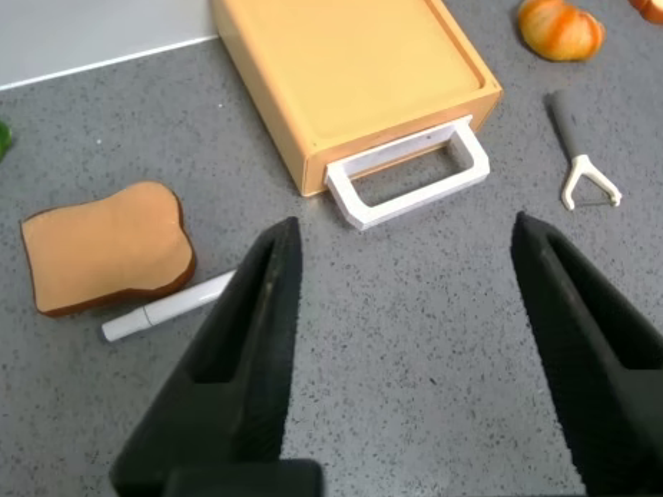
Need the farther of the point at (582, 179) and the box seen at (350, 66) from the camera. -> the point at (582, 179)
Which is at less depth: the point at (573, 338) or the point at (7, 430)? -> the point at (573, 338)
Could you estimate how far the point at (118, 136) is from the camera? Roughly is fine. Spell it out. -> forty-three centimetres
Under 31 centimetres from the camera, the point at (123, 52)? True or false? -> false
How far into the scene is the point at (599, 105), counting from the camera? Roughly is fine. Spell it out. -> fifty-one centimetres
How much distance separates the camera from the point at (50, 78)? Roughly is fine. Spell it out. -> forty-four centimetres
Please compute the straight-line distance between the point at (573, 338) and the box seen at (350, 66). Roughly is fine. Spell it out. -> thirty-five centimetres
